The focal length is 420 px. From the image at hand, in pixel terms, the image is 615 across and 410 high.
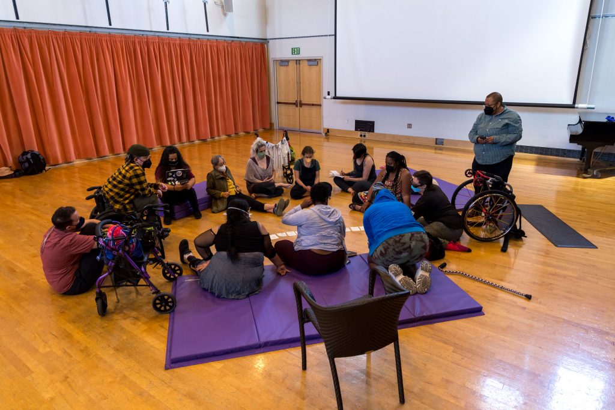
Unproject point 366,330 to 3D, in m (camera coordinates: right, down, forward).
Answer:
(0.30, 0.64, 2.15)

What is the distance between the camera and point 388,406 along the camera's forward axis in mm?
2344

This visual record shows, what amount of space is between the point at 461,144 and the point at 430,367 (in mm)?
7394

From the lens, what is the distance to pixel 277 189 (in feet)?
19.7

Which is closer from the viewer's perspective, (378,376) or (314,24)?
(378,376)

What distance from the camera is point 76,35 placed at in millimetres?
7488

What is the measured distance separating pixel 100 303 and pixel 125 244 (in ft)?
1.63

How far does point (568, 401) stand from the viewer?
2.38 meters

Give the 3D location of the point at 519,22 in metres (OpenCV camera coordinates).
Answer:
(3.87, -3.34, 7.65)

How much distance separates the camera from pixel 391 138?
33.3 ft

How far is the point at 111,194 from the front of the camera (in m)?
4.28

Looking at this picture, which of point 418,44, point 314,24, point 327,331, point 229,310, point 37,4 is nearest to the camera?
point 327,331

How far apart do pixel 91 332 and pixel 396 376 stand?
2.15m

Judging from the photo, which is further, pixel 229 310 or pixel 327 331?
pixel 229 310

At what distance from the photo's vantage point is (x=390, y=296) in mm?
2049

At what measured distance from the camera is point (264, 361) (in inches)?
107

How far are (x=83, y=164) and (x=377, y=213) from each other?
6685 mm

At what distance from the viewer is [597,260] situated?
4012 mm

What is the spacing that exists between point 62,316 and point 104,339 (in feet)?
1.74

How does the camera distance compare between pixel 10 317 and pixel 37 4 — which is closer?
pixel 10 317

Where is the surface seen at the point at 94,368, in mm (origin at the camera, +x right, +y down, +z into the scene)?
(-1354, 1039, 2664)

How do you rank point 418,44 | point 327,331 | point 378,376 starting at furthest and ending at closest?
point 418,44
point 378,376
point 327,331

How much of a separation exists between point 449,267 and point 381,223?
102cm
